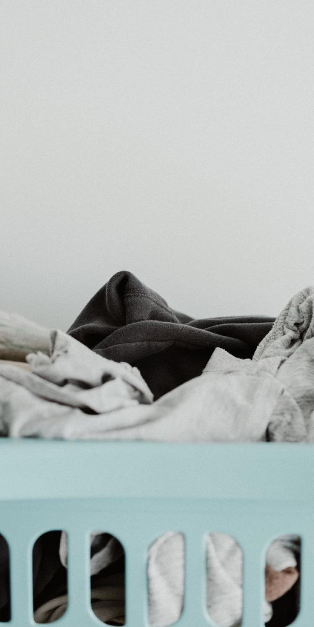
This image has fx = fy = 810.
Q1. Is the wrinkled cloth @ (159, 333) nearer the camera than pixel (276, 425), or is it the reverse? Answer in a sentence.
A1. Between the wrinkled cloth @ (159, 333) and pixel (276, 425), the one more in the foreground is pixel (276, 425).

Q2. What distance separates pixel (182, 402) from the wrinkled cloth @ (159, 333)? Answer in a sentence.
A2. The straight-line distance between pixel (182, 402) and the wrinkled cloth @ (159, 333) is 27.6 cm.

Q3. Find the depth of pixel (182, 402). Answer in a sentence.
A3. The depth of pixel (182, 402) is 81.3 cm.

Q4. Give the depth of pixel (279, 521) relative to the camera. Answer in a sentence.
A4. Pixel (279, 521) sits 76.9 cm from the camera.

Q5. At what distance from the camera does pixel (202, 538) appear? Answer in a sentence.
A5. From the viewpoint of this photo, pixel (202, 538) is 77.2 cm away.

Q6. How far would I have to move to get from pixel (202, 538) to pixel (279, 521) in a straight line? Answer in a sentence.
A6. distance from pixel (202, 538) to pixel (279, 521) is roughly 7.5 cm

